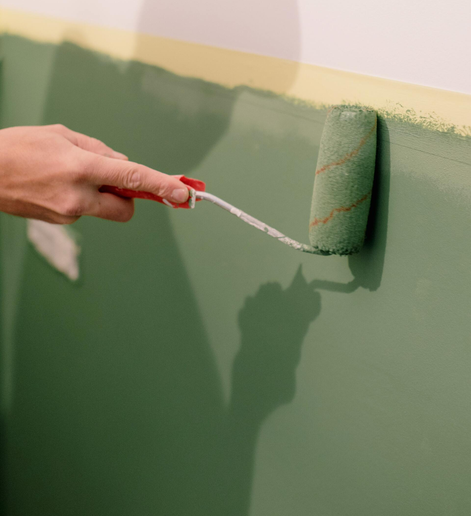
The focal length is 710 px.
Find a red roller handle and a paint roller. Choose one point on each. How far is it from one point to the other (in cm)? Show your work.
Red roller handle: pixel (153, 196), depth: about 52.6 cm
Paint roller: pixel (327, 192), depth: about 47.7 cm
Offset in the image plane: about 12.2 cm
Depth offset = 52.6 - 47.7 = 4.9 cm
Total distance = sqrt(offset in the image plane^2 + depth offset^2) = sqrt(12.2^2 + 4.9^2) = 13.1 cm
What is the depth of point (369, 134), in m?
0.47
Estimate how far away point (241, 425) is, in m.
0.60
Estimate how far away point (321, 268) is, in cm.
52.8
